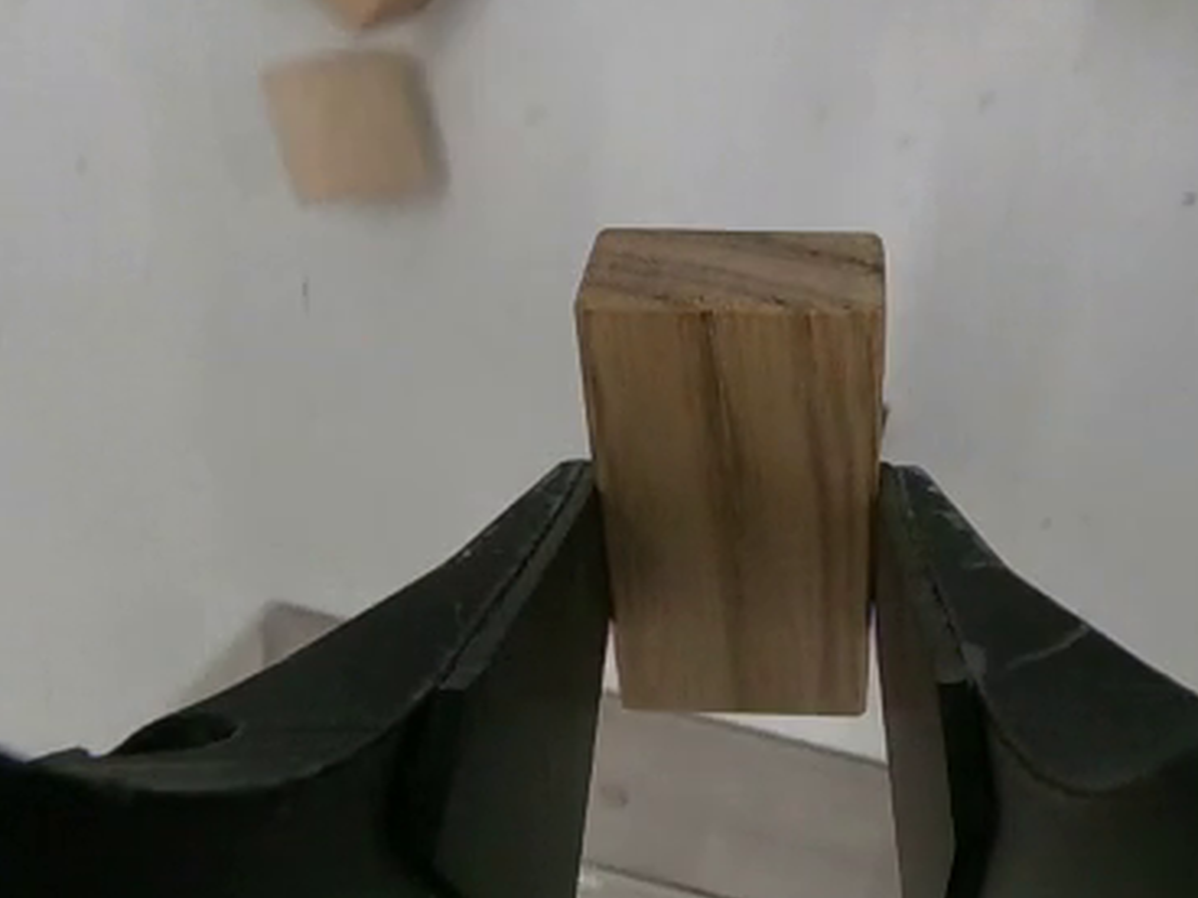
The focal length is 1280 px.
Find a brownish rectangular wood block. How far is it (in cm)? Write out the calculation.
Pixel: (730, 466)
Edge pixels: (597, 471), (877, 471)
Size in pixels = 877 - 597 = 280 px
Physical size ~ 2.9 cm
Depth = focal length * physical size / size in pixels = 1280 * 2.9 / 280 = 13.3 cm
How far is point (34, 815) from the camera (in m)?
0.042
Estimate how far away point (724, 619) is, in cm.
14.3
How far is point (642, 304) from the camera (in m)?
0.120
